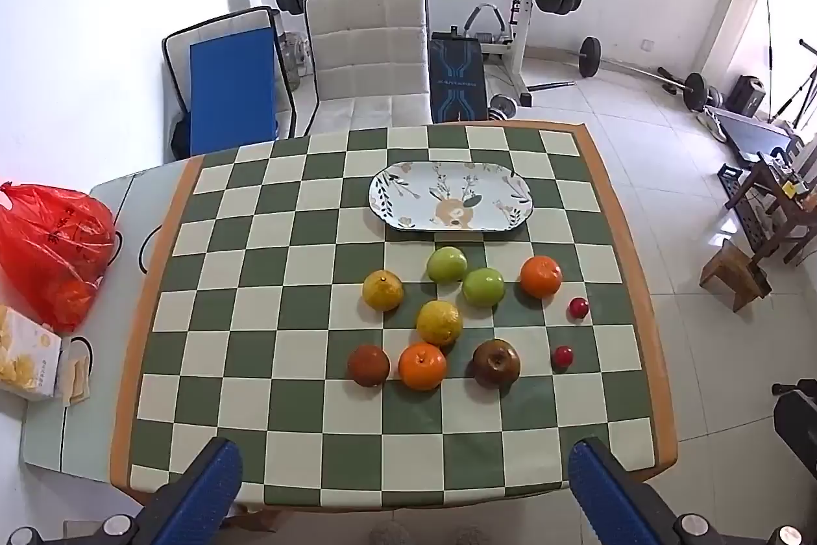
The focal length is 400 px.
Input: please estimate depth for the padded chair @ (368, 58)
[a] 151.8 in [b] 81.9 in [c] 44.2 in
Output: [c]
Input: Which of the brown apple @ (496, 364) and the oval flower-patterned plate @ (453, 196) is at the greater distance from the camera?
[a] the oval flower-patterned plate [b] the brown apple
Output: [a]
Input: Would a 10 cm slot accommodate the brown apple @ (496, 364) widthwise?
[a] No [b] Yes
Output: [b]
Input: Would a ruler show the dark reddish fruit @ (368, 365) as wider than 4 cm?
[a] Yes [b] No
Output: [a]
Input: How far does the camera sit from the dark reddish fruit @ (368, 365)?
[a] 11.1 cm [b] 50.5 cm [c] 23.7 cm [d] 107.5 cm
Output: [b]
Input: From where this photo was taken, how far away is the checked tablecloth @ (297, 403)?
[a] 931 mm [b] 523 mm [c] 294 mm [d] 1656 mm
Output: [b]
